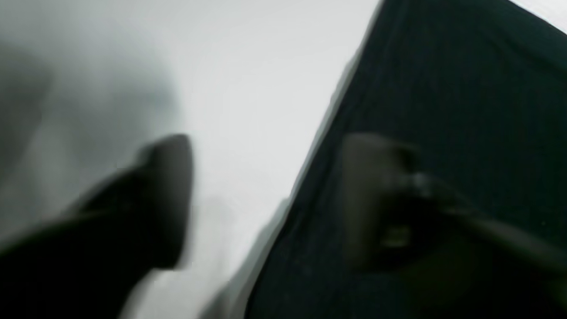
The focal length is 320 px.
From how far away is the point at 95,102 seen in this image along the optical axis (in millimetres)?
217

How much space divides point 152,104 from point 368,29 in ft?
0.562

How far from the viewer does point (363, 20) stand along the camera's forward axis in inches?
9.81

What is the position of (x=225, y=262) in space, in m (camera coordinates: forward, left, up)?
(0.204, 0.037, -0.066)

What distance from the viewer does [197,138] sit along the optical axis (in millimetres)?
219

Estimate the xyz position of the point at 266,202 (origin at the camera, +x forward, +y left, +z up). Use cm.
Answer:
(21.5, 1.2, -2.9)

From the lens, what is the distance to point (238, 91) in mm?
229

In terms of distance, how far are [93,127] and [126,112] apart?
24 millimetres

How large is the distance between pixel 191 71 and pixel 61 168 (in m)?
0.109

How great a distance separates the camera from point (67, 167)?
0.678 ft

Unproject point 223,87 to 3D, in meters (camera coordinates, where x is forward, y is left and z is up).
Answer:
(0.229, 0.043, 0.052)

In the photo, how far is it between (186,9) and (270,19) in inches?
2.51

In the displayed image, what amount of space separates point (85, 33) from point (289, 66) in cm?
14.9

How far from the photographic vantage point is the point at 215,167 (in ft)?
0.711

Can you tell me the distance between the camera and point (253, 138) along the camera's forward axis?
0.733 ft

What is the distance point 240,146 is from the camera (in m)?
0.221

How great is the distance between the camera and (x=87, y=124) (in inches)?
8.41

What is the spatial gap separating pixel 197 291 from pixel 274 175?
88 millimetres
